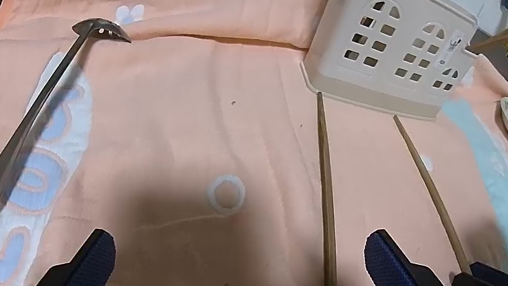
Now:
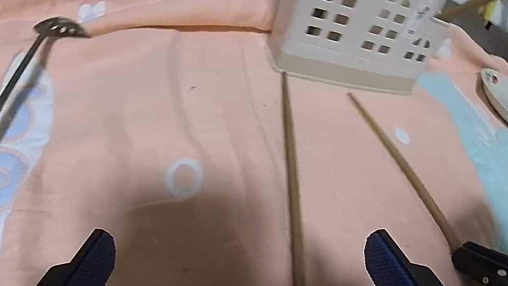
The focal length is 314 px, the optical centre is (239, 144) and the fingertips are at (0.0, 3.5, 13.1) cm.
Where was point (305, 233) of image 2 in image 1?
[336, 254]
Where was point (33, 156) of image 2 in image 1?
[72, 161]
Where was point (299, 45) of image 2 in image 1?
[337, 68]
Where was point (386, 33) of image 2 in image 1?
[419, 62]
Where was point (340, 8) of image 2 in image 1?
[379, 35]
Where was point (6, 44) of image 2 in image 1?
[41, 41]
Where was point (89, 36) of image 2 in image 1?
[129, 40]
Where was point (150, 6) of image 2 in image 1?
[189, 15]
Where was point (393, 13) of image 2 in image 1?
[427, 43]
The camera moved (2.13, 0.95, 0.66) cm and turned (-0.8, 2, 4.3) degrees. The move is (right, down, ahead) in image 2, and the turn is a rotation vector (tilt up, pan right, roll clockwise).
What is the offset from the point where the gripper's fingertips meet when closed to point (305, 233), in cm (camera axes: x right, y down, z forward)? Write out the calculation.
Same point in image 1: (336, 254)
Lens distortion: too large to triangulate
Estimated depth ≈ 18.6 cm
Right of the camera ≈ 4.1 cm
Down from the camera ≈ 5.5 cm
From the fingertips = (right, down, depth) - fingertips = (4.1, 5.5, 18.6) - (0.0, 3.5, 13.1) = (4.1, 2.0, 5.5) cm
Between the fingers? no
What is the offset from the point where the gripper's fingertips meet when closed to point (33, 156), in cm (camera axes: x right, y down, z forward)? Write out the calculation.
Same point in image 1: (72, 161)
Lens distortion: too large to triangulate
Estimated depth ≈ 18.1 cm
Right of the camera ≈ -14.1 cm
Down from the camera ≈ 0.8 cm
From the fingertips = (right, down, depth) - fingertips = (-14.1, 0.8, 18.1) - (0.0, 3.5, 13.1) = (-14.1, -2.7, 5.0) cm
Between the fingers? no
